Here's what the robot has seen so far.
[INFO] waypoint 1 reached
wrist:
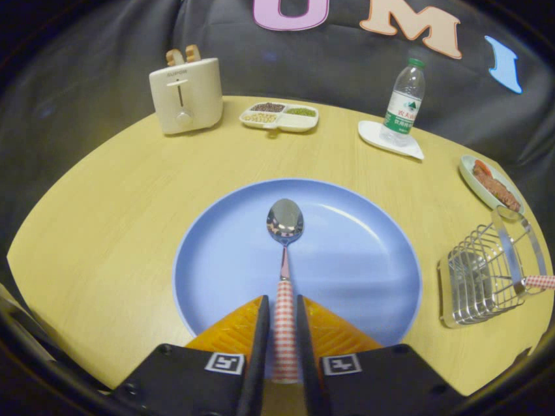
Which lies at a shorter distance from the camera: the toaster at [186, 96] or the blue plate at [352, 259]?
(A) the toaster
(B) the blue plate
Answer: B
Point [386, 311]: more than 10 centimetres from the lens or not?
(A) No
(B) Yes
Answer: B
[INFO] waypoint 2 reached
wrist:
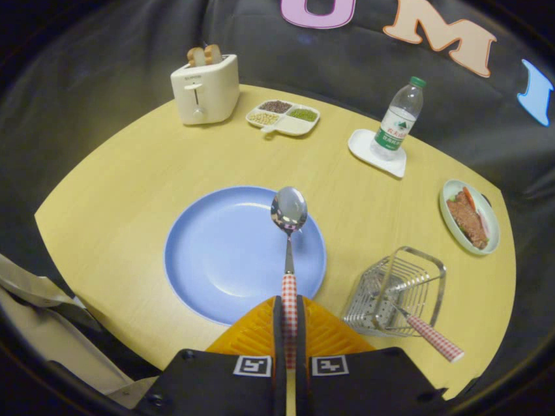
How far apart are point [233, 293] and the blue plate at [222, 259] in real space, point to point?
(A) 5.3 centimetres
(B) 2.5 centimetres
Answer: A
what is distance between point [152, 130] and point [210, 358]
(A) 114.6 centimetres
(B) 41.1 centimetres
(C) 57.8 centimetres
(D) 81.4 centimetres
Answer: C
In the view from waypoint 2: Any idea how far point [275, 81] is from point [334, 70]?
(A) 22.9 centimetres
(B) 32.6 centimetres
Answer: A
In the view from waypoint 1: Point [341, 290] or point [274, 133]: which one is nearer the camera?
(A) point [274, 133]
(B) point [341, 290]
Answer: B
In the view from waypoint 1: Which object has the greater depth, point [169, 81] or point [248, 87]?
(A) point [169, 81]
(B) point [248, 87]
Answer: B
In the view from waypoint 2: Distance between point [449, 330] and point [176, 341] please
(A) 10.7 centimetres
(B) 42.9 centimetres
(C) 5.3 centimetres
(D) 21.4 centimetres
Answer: B
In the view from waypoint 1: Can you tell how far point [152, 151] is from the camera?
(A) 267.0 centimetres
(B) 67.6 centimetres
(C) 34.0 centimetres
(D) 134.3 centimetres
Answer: C
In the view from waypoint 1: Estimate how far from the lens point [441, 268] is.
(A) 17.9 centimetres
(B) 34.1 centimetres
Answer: A
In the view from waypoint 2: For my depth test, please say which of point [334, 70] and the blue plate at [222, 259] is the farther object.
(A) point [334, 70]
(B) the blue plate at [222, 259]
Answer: A
